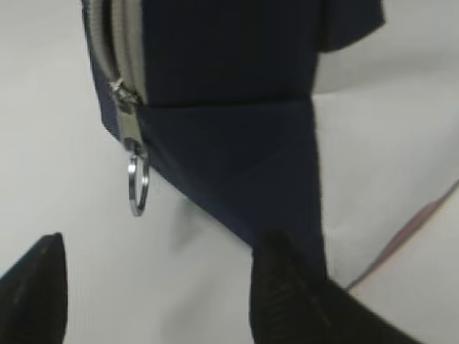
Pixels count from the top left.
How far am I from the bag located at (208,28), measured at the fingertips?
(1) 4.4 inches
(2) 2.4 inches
2
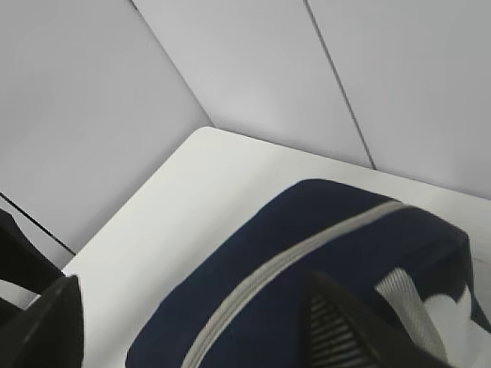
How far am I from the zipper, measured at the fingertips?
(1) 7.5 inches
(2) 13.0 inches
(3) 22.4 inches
1
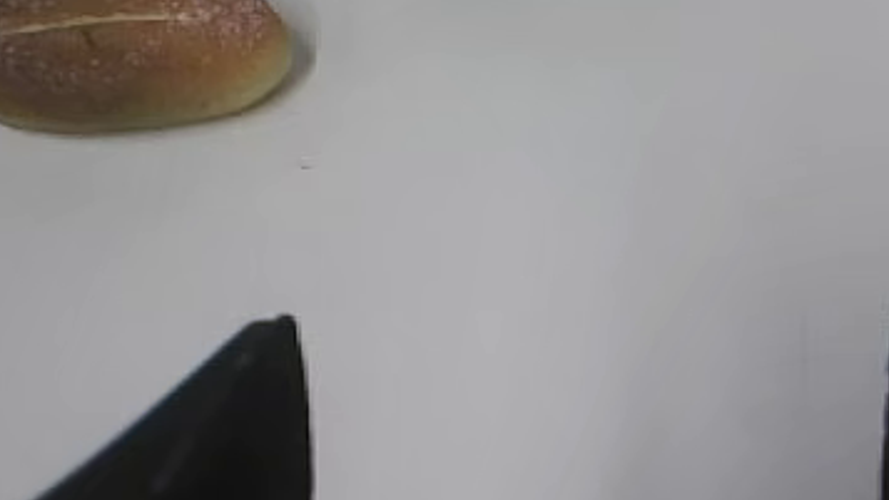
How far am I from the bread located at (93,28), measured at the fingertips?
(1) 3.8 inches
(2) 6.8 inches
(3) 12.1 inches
3
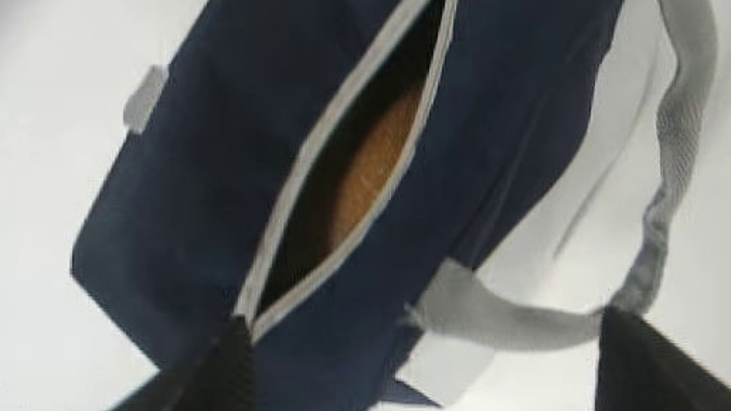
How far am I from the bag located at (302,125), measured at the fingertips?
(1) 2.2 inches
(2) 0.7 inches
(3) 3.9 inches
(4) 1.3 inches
3
